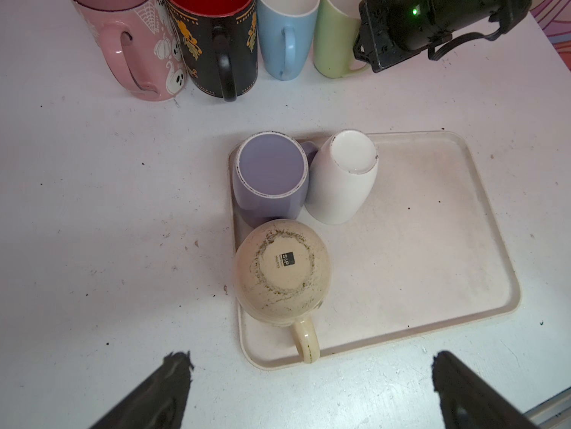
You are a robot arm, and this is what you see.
Is the purple mug at column 270, row 163 left or right of the gripper, and by how much?
=> left 3.9 cm
How much up or down, in tool terms, separates the jaws' aim from the purple mug at column 270, row 163?
=> up 2.2 cm
fingertips to the pink mug at column 129, row 25 under 24 cm?
=> no
The purple mug at column 270, row 163: how far in front of the fingers, along the direction the hand points?
=> approximately 19.8 cm
What is the fingertip distance to the cream mug at column 281, row 274?
=> approximately 13.4 cm
On which side, left or right, of the fingers is the beige tray at column 425, row 274?
=> right
Tell me how far the end effector's fingertips are from the red-lined black mug at column 215, row 24.
=> approximately 33.7 cm
How far away is the green mug at column 336, row 27 from the hand's fingertips?
=> approximately 39.1 cm
